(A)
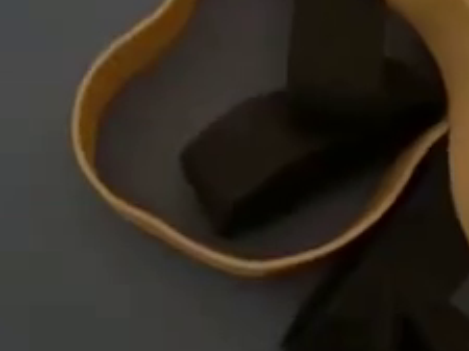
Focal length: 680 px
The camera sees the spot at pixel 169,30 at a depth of 16cm.
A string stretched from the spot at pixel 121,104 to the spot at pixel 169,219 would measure 3cm.
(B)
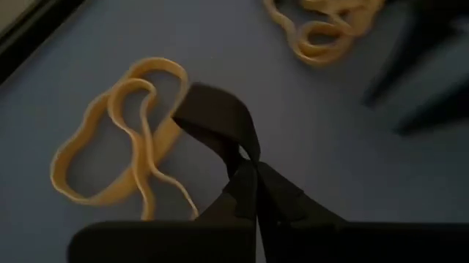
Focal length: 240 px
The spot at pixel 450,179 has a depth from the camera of 20cm.
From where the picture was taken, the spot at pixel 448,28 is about 14cm away.
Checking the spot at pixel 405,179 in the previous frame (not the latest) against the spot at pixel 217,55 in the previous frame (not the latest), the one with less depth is the spot at pixel 405,179 in the previous frame (not the latest).
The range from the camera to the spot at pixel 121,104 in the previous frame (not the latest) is 16cm.
